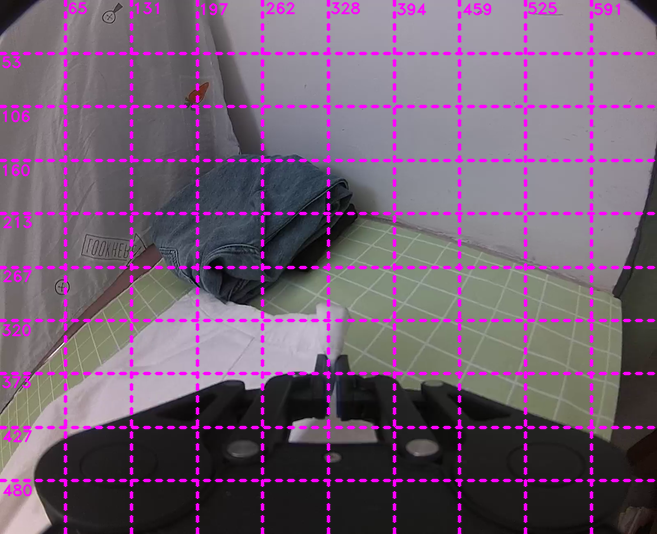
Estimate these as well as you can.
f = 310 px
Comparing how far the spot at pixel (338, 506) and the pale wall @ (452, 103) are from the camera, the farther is the pale wall @ (452, 103).
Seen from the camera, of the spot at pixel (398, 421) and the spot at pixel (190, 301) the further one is the spot at pixel (190, 301).
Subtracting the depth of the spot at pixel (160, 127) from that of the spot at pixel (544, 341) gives -17.9cm.
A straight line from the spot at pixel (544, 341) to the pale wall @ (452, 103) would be 27.8cm long.
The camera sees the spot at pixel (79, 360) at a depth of 34.2cm.
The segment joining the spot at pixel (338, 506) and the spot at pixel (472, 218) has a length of 39.4cm.
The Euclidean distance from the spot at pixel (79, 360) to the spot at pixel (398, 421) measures 51.0cm.
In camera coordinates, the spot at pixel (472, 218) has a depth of 37.0cm.
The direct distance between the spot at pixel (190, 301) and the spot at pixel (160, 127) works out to 33.6cm.
